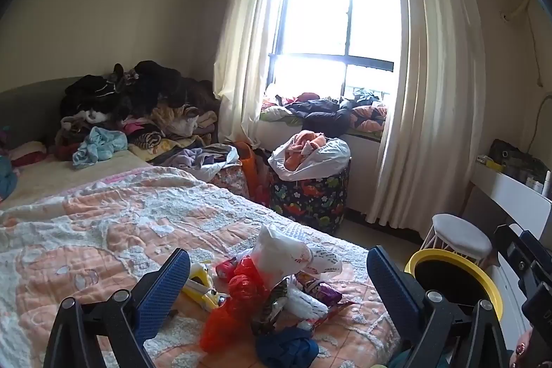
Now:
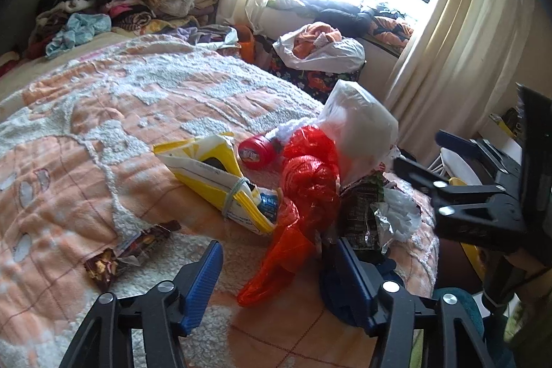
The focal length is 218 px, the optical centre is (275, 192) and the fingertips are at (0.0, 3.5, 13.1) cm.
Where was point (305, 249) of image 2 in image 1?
[232, 322]
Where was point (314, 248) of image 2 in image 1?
[239, 323]
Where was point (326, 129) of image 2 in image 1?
[252, 257]
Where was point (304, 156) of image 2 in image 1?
[239, 275]
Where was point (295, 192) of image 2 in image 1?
[230, 295]
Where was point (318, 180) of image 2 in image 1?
[239, 288]
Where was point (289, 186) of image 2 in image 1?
[229, 292]
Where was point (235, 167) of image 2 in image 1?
[207, 282]
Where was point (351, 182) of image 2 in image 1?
[273, 286]
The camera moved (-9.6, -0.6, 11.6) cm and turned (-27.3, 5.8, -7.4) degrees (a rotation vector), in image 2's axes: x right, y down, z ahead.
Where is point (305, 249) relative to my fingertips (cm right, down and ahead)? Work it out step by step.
Same point in image 1: (232, 322)
Lens distortion: too large to triangulate
Estimated depth ~ 11.1 cm
Right of the camera = (x - centre x) * depth / focal length = (305 - 275) * 11.1 / 218 = 1.5 cm
Down from the camera = (y - centre y) * depth / focal length = (249 - 192) * 11.1 / 218 = 2.9 cm
From the fingertips = (right, down, depth) - fingertips = (1.5, 2.9, 11.1) - (0.0, 3.5, 13.1) = (1.5, -0.6, -2.0) cm
Would closing now pinch that exact spot? yes
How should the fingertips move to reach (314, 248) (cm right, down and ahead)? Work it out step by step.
Same point in image 1: (239, 323)
Lens distortion: too large to triangulate
Estimated depth ~ 11.6 cm
Right of the camera = (x - centre x) * depth / focal length = (314 - 275) * 11.6 / 218 = 2.1 cm
Down from the camera = (y - centre y) * depth / focal length = (248 - 192) * 11.6 / 218 = 3.0 cm
From the fingertips = (right, down, depth) - fingertips = (2.1, 3.0, 11.6) - (0.0, 3.5, 13.1) = (2.1, -0.5, -1.5) cm
Would closing now pinch that exact spot? maybe
